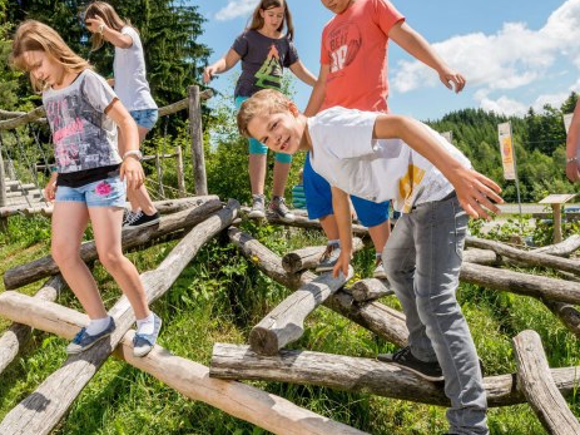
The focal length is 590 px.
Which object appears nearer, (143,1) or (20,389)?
(20,389)

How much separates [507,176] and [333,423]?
10.2m

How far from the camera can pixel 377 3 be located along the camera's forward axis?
11.1 ft

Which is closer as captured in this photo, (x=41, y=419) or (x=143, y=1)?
(x=41, y=419)

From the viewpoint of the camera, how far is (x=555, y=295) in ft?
12.2

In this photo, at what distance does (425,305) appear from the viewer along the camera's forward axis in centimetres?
232

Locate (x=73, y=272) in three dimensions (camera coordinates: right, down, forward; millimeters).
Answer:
(-1128, 286, 3145)

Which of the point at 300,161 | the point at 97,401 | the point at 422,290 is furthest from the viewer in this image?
the point at 300,161

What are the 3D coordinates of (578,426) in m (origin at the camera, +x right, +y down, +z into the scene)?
(1.17, 0.85, 2.37)

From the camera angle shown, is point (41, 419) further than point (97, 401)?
No

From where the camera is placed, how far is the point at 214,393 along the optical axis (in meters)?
3.07

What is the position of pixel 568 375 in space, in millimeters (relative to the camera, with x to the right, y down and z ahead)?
(1463, 829, 3061)

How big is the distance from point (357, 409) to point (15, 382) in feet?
7.86

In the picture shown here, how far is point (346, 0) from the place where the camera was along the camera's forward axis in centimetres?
350

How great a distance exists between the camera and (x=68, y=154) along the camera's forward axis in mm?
3091

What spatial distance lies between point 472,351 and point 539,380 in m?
0.59

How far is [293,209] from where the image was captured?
21.2 feet

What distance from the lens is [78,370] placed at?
321 cm

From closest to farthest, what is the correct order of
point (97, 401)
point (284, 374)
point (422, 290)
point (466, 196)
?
1. point (466, 196)
2. point (422, 290)
3. point (284, 374)
4. point (97, 401)

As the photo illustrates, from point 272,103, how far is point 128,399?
7.20 ft

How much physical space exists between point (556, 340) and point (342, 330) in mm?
1540

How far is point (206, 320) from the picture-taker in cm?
440

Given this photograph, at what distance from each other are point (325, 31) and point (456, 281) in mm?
1950
